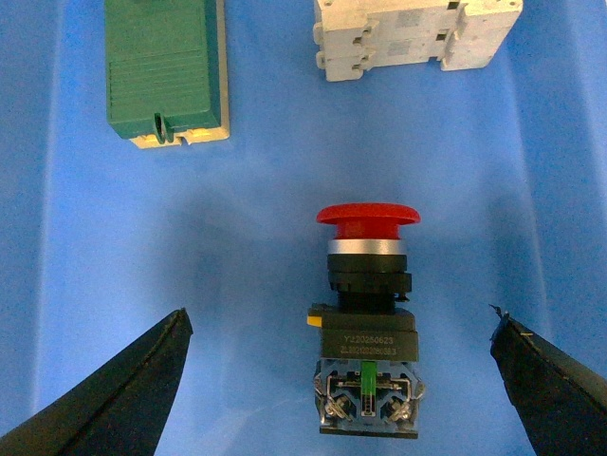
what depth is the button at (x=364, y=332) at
12.5 centimeters
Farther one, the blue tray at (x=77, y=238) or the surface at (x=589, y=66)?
the blue tray at (x=77, y=238)
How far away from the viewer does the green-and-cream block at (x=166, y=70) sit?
15.2 centimeters
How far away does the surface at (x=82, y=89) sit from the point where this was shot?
18.7 centimeters
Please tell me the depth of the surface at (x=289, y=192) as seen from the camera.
17.1 centimeters
